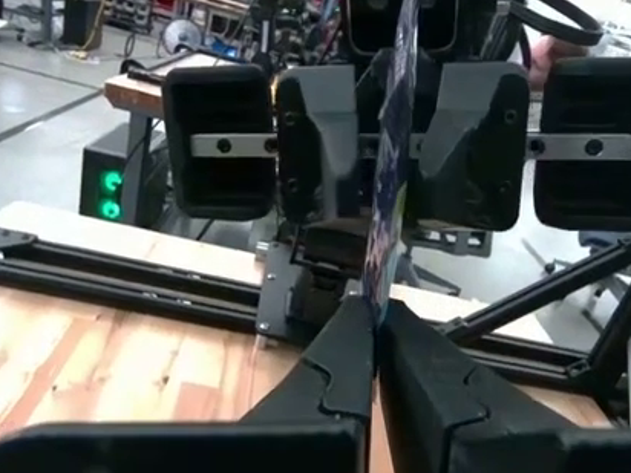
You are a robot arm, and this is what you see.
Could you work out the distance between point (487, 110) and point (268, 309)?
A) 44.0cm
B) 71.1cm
A
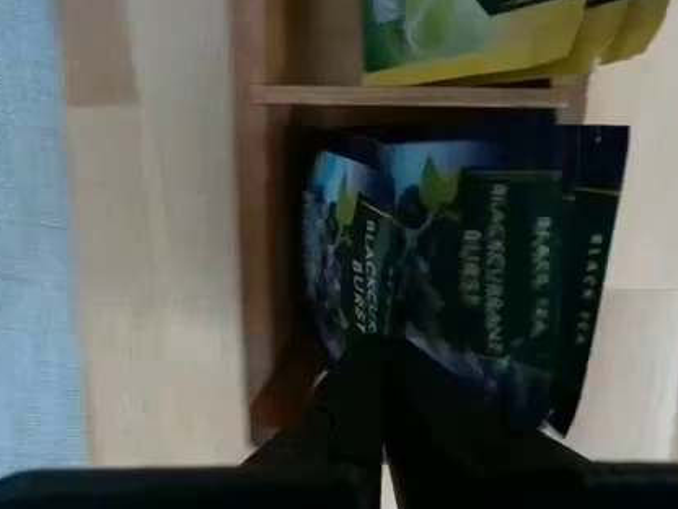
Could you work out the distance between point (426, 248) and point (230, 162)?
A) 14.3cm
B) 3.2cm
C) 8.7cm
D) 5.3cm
C
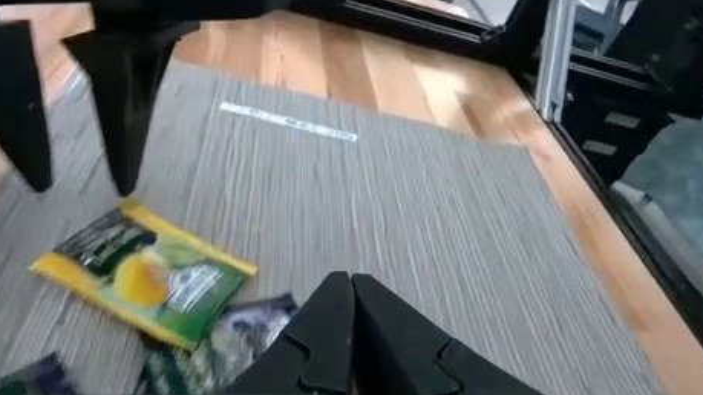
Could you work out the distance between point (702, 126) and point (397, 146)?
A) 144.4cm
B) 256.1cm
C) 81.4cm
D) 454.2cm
B
